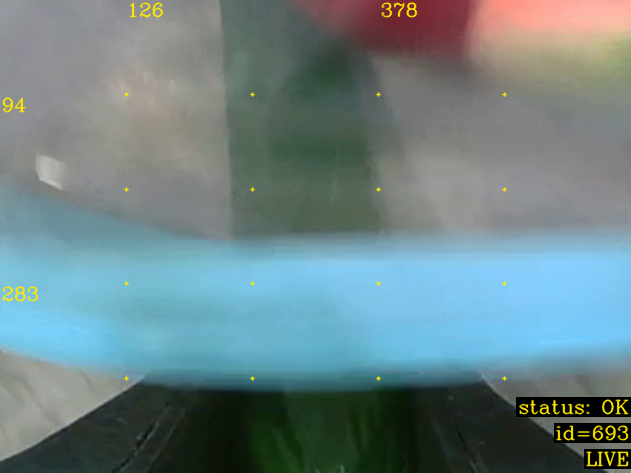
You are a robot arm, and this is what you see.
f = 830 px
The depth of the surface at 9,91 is 19.5 cm.
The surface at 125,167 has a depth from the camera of 19.0 cm.
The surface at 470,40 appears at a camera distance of 17.0 cm.
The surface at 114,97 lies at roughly 19.0 cm from the camera.
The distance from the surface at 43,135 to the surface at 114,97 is 1.9 cm.
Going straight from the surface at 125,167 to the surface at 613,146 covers 10.7 cm.
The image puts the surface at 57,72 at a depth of 19.3 cm.
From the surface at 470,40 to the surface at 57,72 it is 9.4 cm.
